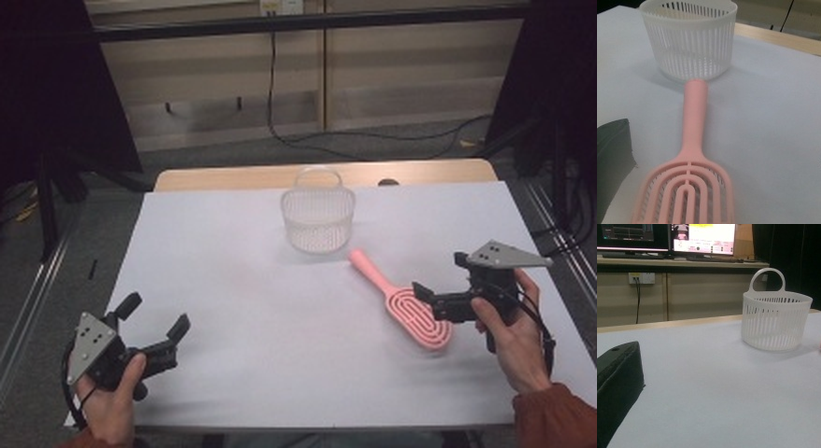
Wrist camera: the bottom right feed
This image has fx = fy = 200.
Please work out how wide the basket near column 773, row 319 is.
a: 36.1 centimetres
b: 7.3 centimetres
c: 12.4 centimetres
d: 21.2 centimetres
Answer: c
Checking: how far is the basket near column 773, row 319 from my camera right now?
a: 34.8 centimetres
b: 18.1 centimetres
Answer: a
